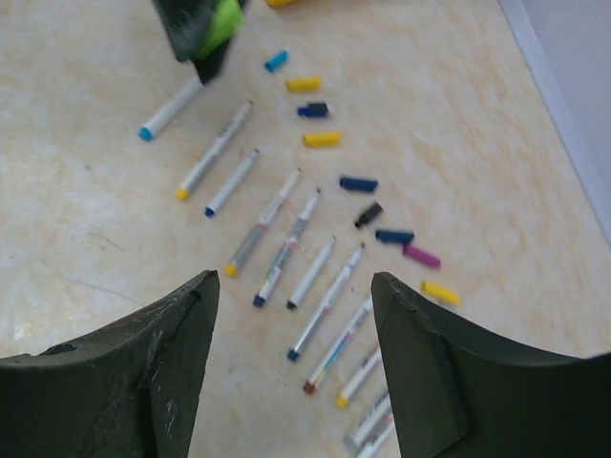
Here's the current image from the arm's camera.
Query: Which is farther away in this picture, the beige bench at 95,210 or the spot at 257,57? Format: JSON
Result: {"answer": "spot at 257,57"}
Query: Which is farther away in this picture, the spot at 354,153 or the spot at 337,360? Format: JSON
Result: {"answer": "spot at 354,153"}
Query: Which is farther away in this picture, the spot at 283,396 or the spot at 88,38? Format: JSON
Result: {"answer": "spot at 88,38"}
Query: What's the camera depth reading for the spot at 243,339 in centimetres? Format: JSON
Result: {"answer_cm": 31.5}
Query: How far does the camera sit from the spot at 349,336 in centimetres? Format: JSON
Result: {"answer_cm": 33.8}
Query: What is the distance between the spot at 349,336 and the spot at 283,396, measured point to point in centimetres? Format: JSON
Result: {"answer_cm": 7.8}
